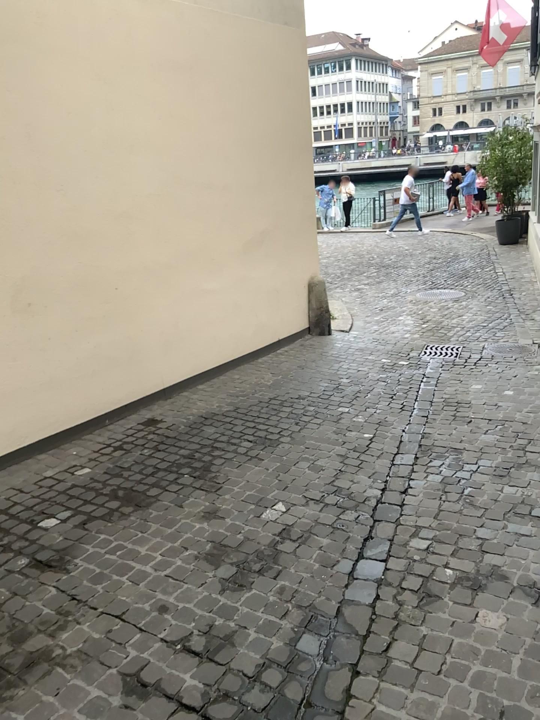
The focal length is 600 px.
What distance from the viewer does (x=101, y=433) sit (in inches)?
171

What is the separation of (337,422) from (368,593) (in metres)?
1.99

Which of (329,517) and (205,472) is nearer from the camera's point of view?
(329,517)

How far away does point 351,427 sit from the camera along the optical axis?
430cm

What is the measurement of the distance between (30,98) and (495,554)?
3.67 meters

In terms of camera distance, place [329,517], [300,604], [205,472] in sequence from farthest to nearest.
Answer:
1. [205,472]
2. [329,517]
3. [300,604]

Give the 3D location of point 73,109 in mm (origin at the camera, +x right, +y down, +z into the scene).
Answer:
(-1307, -1620, 4031)

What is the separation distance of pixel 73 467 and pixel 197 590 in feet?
5.20

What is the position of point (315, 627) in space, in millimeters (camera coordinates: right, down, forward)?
(176, 1050, 2303)

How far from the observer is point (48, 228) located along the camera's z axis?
3963 millimetres

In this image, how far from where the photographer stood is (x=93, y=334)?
4395 millimetres

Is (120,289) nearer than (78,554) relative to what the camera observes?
No

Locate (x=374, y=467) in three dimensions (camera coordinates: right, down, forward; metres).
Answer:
(0.64, 0.70, 3.68)

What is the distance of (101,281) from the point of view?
4.41 meters

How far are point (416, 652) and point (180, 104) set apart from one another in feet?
14.0

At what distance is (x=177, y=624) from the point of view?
234 centimetres

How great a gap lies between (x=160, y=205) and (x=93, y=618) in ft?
10.8

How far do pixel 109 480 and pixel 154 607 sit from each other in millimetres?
1268

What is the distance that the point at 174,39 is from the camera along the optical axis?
4750 millimetres

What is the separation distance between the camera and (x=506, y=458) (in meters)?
3.68

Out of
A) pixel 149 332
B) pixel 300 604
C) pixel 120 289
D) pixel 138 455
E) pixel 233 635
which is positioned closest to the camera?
pixel 233 635

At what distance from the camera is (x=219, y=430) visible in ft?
14.3
